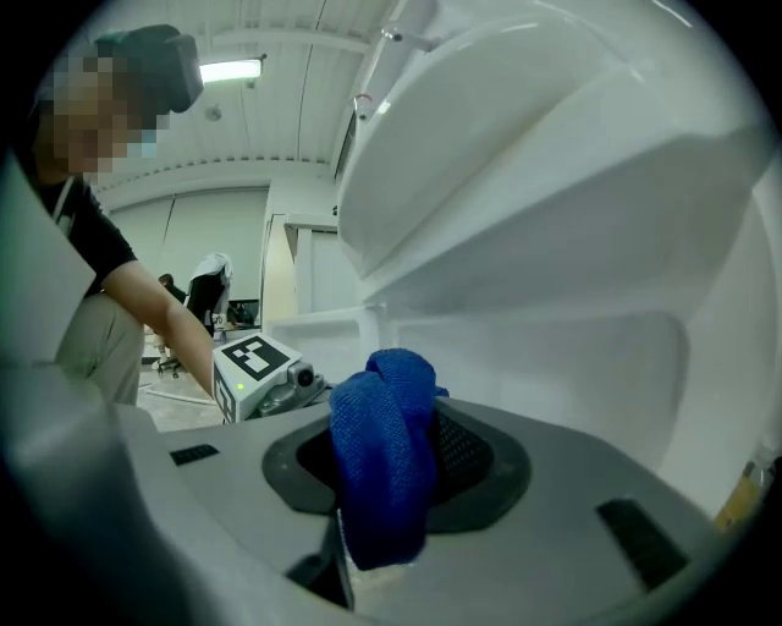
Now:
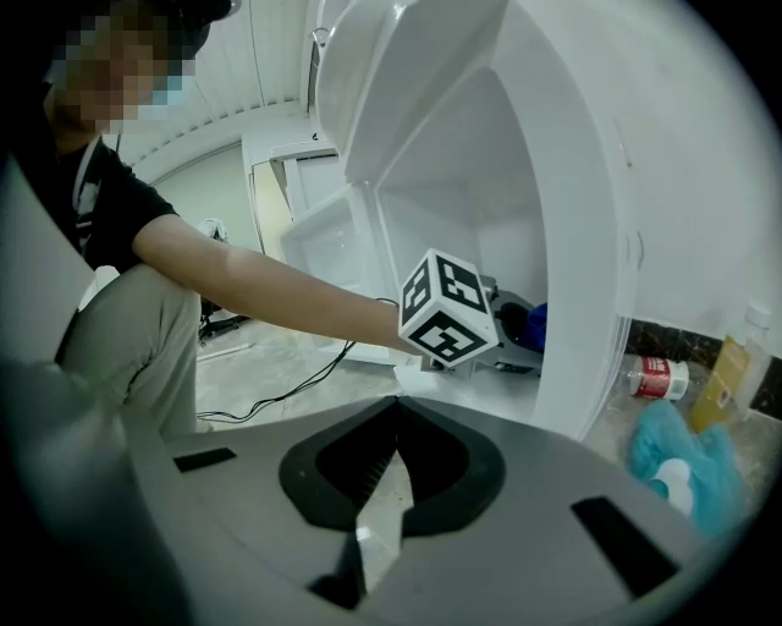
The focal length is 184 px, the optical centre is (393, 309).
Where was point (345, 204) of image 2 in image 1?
[354, 326]
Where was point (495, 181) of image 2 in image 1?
[534, 328]
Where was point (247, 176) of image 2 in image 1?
[265, 223]
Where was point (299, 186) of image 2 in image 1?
[309, 259]
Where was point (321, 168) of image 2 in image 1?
[335, 247]
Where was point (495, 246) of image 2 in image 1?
[520, 396]
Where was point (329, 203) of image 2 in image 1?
[335, 318]
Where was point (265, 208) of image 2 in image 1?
[275, 259]
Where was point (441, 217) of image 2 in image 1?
[466, 359]
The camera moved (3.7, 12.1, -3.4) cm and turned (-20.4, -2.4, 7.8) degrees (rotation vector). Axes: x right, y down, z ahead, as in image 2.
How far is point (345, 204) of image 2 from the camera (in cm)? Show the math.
In image 1: (354, 326)
Lens distortion: too large to triangulate
Depth by eye: about 29.9 cm
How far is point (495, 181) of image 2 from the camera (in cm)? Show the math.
In image 1: (534, 328)
Lens distortion: too large to triangulate
Depth by eye: about 22.5 cm
